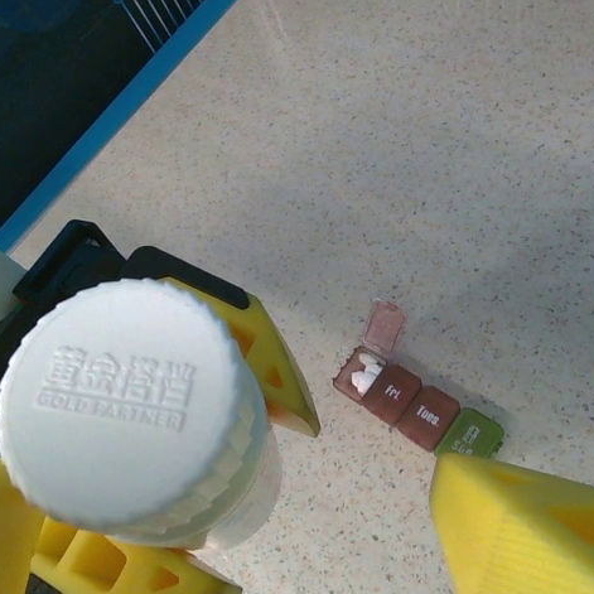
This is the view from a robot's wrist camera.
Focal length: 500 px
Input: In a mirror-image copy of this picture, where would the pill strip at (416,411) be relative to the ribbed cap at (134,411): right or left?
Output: Left.
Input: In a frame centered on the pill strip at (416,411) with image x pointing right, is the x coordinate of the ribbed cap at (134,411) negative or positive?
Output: Negative.
